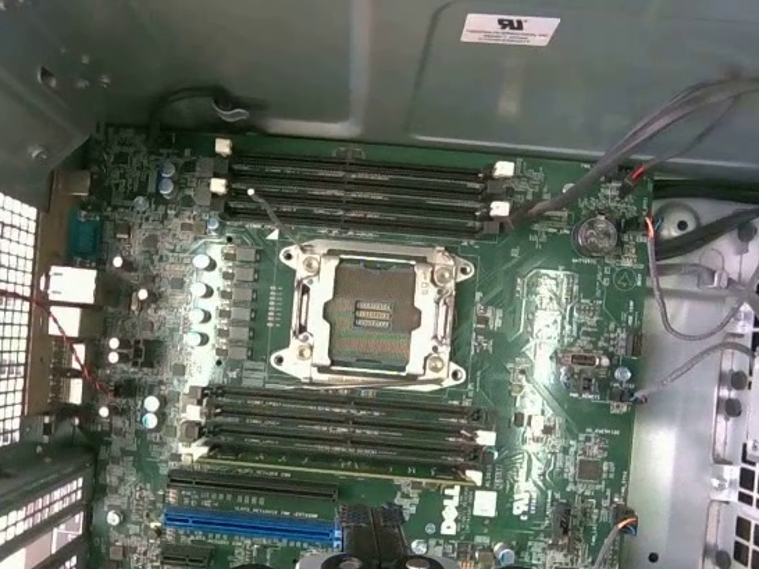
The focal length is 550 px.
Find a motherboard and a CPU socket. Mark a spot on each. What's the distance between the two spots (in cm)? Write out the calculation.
Motherboard: pixel (339, 333), depth ≈ 29.1 cm
CPU socket: pixel (373, 306), depth ≈ 29.1 cm
Offset in the image plane ≈ 2.3 cm
Depth offset = 29.1 - 29.1 = 0.0 cm
Distance = √(offset in the image plane² + depth offset²) = √(2.3² + 0.0²) = 2.3 cm
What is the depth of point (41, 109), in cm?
21.4
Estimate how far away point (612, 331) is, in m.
0.290
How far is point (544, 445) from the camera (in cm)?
29.0
